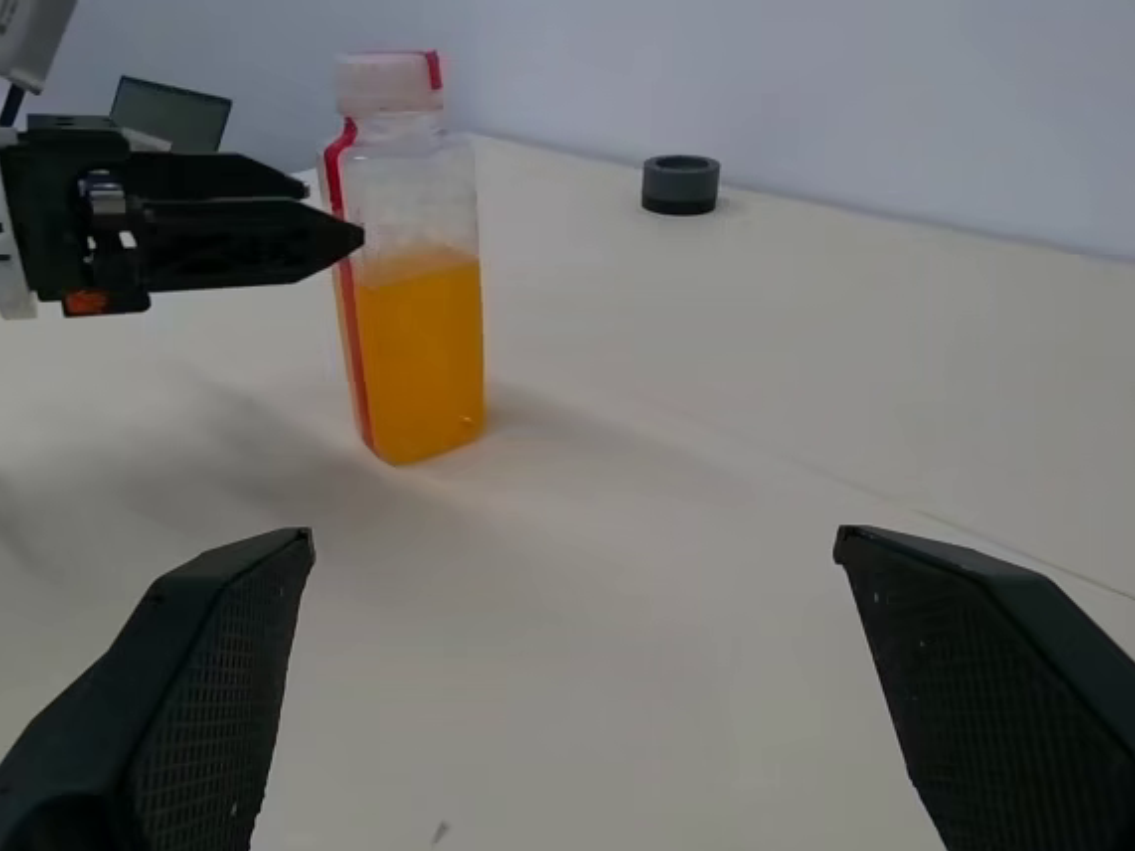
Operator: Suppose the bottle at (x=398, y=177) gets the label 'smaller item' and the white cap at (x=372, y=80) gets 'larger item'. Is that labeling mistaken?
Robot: Yes.
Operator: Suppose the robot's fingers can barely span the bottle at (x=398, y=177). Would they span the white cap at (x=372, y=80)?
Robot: Yes.
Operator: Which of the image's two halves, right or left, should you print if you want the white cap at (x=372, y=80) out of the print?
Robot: Right.
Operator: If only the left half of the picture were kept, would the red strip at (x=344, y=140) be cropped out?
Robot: No.
